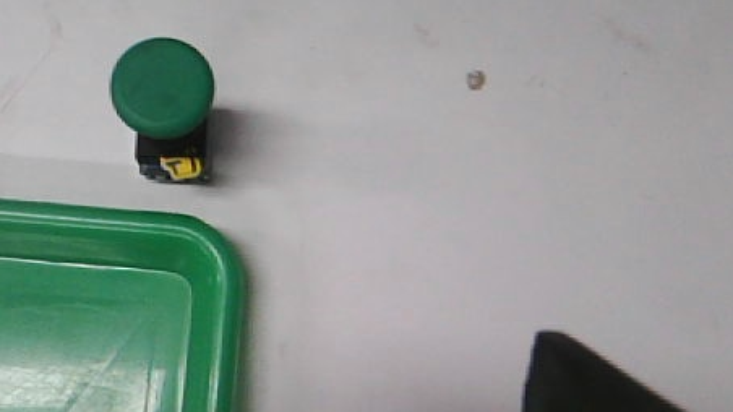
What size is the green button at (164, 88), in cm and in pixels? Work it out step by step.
True size ≈ 3.7 cm
Endpoints: (111, 88), (213, 88)
Size in pixels = 213 - 111 = 102 px
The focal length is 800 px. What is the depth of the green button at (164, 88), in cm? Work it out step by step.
Distance = focal length · true size / size in pixels = 800 · 3.7 / 102 = 29.0 cm
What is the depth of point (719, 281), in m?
0.351
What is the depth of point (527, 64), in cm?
37.7
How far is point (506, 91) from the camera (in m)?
0.373
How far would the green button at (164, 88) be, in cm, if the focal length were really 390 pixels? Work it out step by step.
Distance = focal length · true size / size in pixels = 390 · 3.7 / 102 = 14.1 cm
